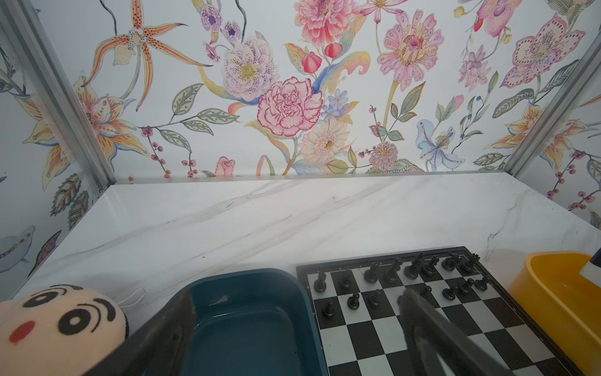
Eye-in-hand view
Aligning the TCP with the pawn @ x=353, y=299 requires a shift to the right.
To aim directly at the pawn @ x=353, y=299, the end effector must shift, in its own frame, down.
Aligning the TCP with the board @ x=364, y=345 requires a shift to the right.
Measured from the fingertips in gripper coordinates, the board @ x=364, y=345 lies 8.3 cm right, 19.1 cm down and 8.3 cm forward.
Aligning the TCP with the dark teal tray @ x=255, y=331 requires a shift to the left.
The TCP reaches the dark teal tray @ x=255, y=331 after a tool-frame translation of 5.2 cm left, 19.3 cm down and 10.2 cm forward.
